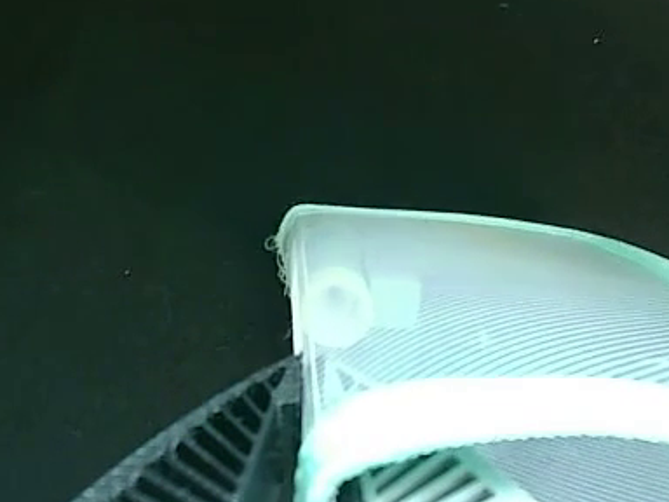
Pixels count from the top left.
How far apart, point to point, are point (305, 35) and point (110, 359)? (Unit: centimeters)
14.0 cm.

For point (305, 35) and point (37, 487), whose distance to the camera is larger?
Point (305, 35).

How far does the camera sit from point (535, 30)? (Unit: centimeters)
31.6 cm.

Point (288, 265) closer than 10 cm to the lens? Reply YES or NO.
NO.

Measure point (345, 213) to point (288, 265), straight line. (Unit: centimeters)
3.0 cm.

What depth would a depth sensor at the camera report for point (488, 208)? (Unit: centimeters)
29.8 cm.

